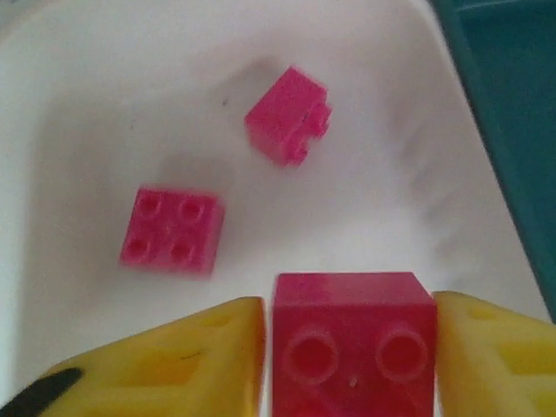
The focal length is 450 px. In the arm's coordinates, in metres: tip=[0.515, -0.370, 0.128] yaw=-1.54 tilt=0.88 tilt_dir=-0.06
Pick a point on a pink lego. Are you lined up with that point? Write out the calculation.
Pink lego: pixel (352, 333)
Spot straight below the gripper: (348, 316)
Gap right in the picture ≈ 0.000 m
Gap up in the picture ≈ -0.004 m
Picture right, in the arm's axes = (cos(yaw), sin(yaw)) = (cos(-1.54), sin(-1.54)) = (0.031, -1.000)
Picture up, in the arm's axes = (-sin(yaw), cos(yaw)) = (1.000, 0.031)
Move = gap right · picture right + gap up · picture up = 0.000 · (0.031, -1.000) + (-0.004) · (1.000, 0.031) = (-0.004, 0.000) m
Goal = tip + move = (0.515, -0.370) + (-0.004, 0.000) = (0.511, -0.370) m
Length of the move = √((-0.004)² + 0.000²) = 0.004 m
Lined up (within 0.02 m)? 0.004 < 0.02, so yes
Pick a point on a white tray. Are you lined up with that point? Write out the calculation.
White tray: pixel (122, 88)
Spot straight below the gripper: (348, 316)
Gap right in the picture ≈ -0.088 m
Gap up in the picture ≈ 0.097 m
Picture right, in the arm's axes = (cos(yaw), sin(yaw)) = (cos(-1.54), sin(-1.54)) = (0.031, -1.000)
Picture up, in the arm's axes = (-sin(yaw), cos(yaw)) = (1.000, 0.031)
Move = gap right · picture right + gap up · picture up = -0.088 · (0.031, -1.000) + 0.097 · (1.000, 0.031) = (0.094, 0.091) m
Goal = tip + move = (0.515, -0.370) + (0.094, 0.091) = (0.609, -0.279) m
Length of the move = √(0.094² + 0.091²) = 0.131 m
Lined up (within 0.02 m)? 0.131 ≥ 0.02, so no
